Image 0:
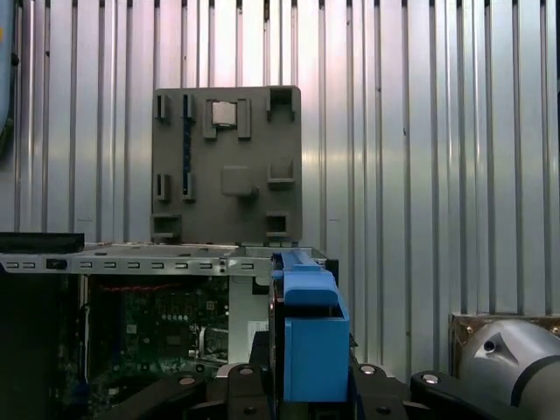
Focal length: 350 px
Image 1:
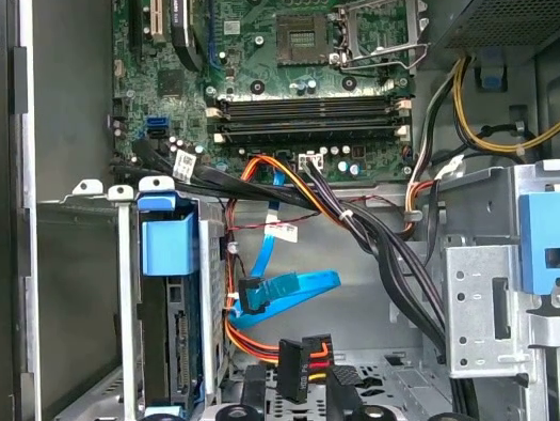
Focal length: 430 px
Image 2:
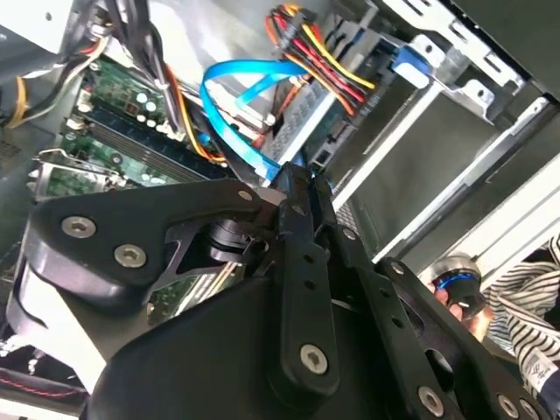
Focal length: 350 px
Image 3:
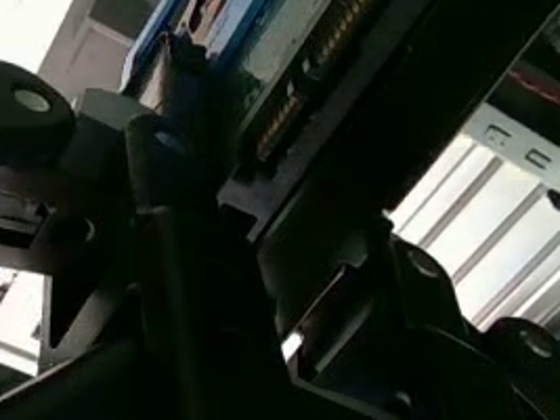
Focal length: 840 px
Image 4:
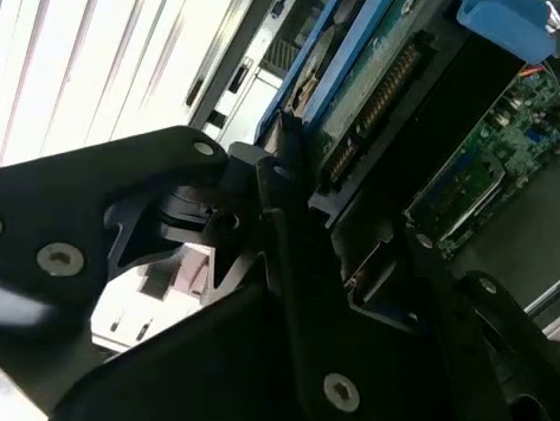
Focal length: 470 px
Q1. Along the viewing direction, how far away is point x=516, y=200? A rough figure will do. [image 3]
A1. Approx. 0.58 m

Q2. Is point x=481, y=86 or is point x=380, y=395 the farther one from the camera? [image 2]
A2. Point x=481, y=86

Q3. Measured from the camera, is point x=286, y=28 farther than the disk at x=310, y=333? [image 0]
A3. Yes

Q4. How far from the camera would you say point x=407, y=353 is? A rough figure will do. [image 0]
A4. Approx. 0.49 m

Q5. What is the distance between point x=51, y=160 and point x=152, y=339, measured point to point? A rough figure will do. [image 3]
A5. Approx. 0.04 m

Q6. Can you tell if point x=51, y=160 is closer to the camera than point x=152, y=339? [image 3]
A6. No

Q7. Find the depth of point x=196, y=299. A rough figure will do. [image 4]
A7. Approx. 0.66 m

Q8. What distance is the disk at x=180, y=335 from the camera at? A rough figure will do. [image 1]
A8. Approx. 0.20 m

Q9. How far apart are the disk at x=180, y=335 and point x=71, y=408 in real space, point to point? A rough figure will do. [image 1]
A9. Approx. 0.08 m

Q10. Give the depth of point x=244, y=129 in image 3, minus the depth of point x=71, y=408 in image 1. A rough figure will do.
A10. -0.10 m

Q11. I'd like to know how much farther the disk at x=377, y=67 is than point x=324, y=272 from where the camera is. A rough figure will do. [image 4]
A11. Approx. 0.03 m

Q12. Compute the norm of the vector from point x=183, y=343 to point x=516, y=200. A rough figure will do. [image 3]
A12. Approx. 0.53 m

